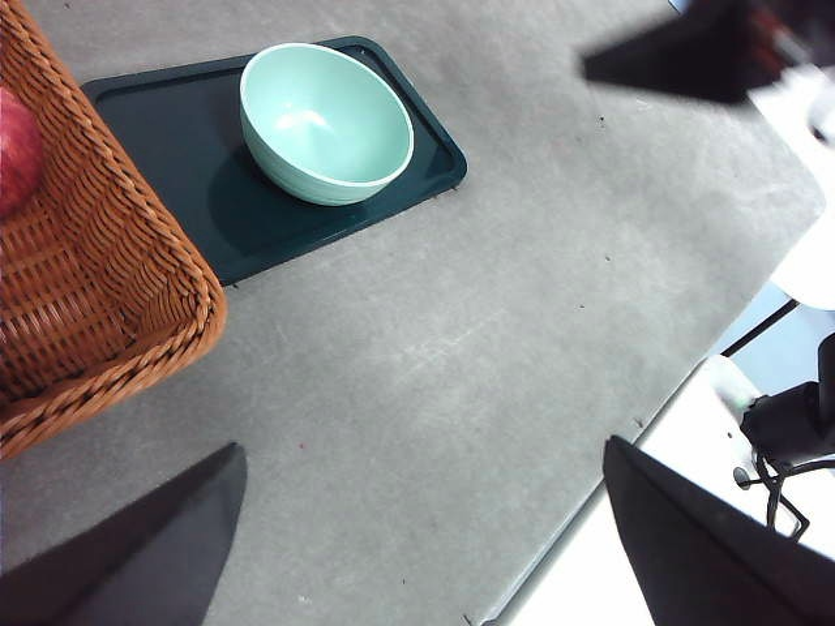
Question: Which way should the camera pan to bring the wicker basket at <111, 300> to the middle of the frame: left or right?
Answer: Left.

Question: To look directly at the wicker basket at <111, 300>, should a person facing the camera head-on turn left or right?
Answer: Right.

Question: Is the red apple closer to the image's right edge than to its left edge?
Answer: No.

